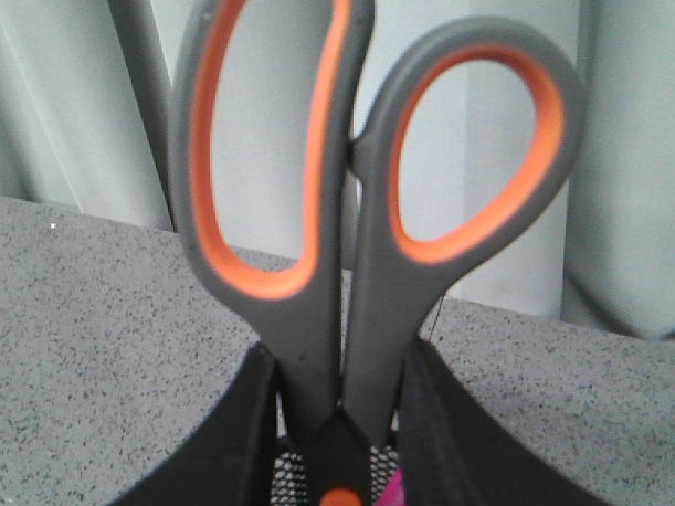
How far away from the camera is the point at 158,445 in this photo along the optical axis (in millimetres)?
267

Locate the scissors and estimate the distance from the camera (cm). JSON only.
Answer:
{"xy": [358, 240], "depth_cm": 11.3}

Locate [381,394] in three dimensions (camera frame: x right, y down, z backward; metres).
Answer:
(0.010, 0.032, -0.122)

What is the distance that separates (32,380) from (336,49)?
0.920 feet

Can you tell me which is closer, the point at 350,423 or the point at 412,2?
the point at 350,423

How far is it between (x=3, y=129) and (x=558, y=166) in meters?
0.481

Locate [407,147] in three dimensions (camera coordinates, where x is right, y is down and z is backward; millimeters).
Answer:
(40, -61, -312)

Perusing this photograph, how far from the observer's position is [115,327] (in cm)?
33.1

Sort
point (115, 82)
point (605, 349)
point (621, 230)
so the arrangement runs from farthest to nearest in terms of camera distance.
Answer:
point (115, 82)
point (621, 230)
point (605, 349)

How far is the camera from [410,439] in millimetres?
95

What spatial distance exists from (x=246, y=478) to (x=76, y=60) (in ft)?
1.155

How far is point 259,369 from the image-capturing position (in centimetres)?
10.1

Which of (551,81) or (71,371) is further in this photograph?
(71,371)

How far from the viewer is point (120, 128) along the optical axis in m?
0.379

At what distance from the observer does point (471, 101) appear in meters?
0.278

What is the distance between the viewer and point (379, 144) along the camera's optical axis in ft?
0.339

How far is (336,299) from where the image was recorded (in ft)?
0.373

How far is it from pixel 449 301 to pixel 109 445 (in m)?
0.207
